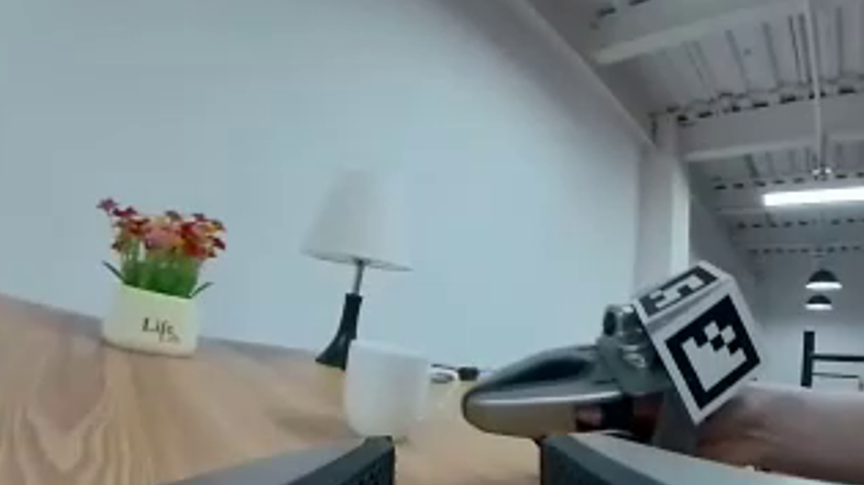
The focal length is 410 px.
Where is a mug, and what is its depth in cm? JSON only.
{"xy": [385, 390], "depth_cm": 33.9}
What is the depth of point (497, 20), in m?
2.002
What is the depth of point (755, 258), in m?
4.232
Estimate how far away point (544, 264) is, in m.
2.160
